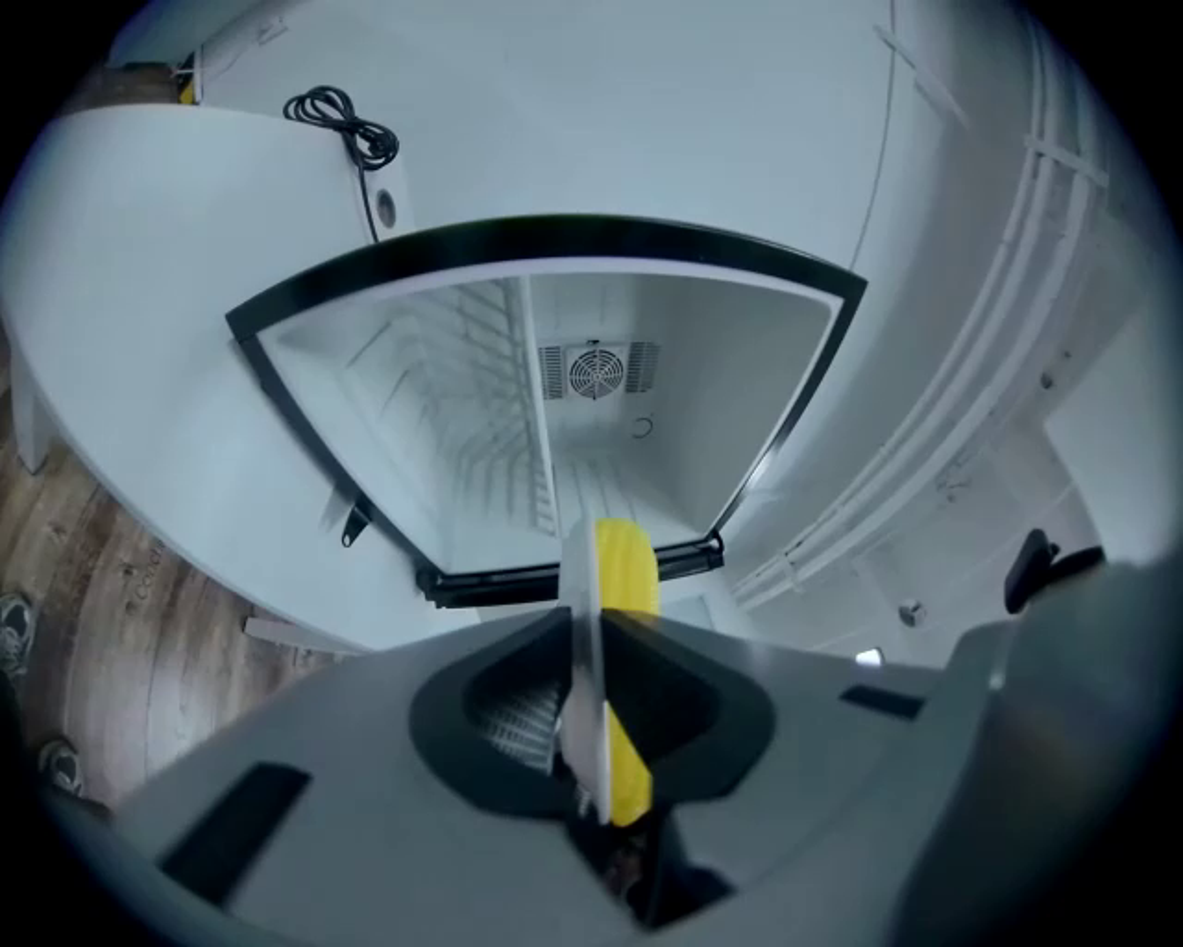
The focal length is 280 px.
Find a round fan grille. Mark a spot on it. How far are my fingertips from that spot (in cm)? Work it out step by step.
Where the fingertips would meet: at (609, 603), depth ≈ 11.0 cm
Round fan grille: at (597, 372), depth ≈ 38.5 cm
Ahead = object depth - fingertip depth = 38.5 - 11.0 = 27.5 cm
Right of the fingertips ≈ 0.2 cm
Down from the fingertips ≈ -20.1 cm
Total distance = √(ahead² + right² + down²) = √(27.5² + 0.2² + (-20.1)²) = 34.1 cm
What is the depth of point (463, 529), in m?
0.408
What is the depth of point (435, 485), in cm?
36.2
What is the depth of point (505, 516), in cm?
43.2
